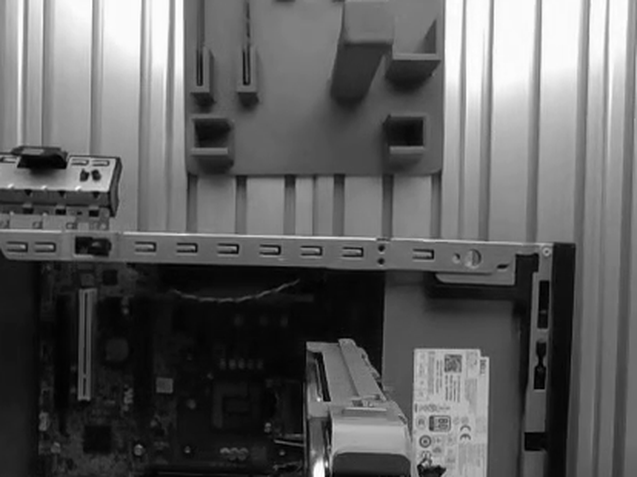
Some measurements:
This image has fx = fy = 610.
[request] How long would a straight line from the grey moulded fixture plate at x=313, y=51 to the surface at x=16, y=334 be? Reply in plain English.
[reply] About 310 mm apart.
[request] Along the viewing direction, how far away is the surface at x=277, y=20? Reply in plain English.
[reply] Its depth is about 494 mm.
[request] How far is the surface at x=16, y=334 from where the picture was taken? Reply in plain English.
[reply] Looks like 426 mm.
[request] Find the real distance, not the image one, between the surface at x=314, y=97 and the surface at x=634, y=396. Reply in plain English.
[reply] About 360 mm.
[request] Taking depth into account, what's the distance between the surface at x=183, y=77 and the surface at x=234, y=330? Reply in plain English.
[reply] About 207 mm.
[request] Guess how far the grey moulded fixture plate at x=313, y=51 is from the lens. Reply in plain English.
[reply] I'd estimate 494 mm.
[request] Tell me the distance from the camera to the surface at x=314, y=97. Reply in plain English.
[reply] It's 493 mm away.
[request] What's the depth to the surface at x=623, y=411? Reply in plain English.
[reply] Close to 497 mm.
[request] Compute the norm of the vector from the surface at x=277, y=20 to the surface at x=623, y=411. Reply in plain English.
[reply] About 427 mm apart.
